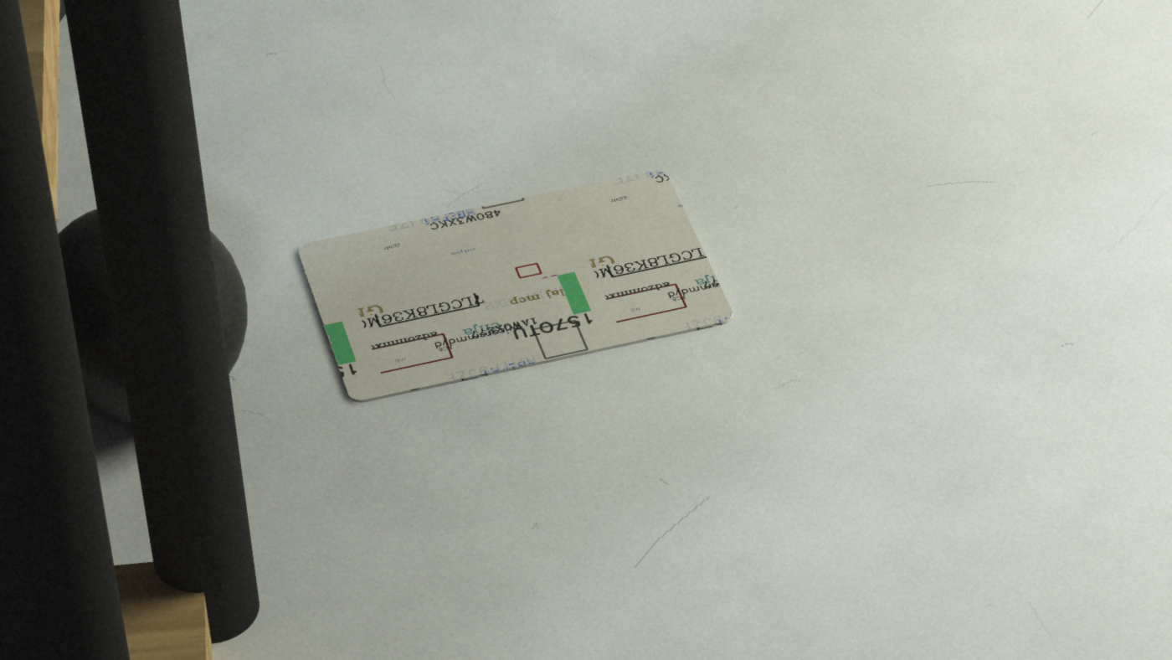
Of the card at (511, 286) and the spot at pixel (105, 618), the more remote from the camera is the card at (511, 286).
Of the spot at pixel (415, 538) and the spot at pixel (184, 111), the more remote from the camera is the spot at pixel (415, 538).
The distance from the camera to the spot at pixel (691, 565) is 75.9 centimetres.
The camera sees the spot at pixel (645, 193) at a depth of 84.6 centimetres.
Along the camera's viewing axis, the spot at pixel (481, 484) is 77.9 centimetres out.
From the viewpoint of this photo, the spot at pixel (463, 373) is 80.3 centimetres away.
